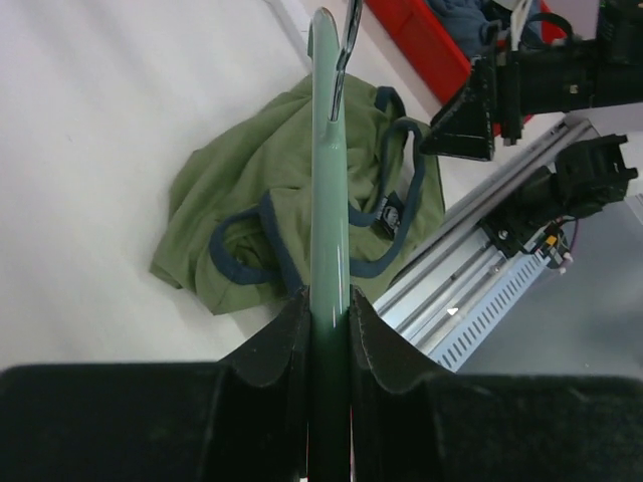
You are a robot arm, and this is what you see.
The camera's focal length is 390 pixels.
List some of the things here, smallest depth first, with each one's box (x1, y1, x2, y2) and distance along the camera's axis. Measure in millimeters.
1. green tank top: [151, 76, 445, 314], 345 mm
2. red plastic bin: [366, 0, 565, 104], 553 mm

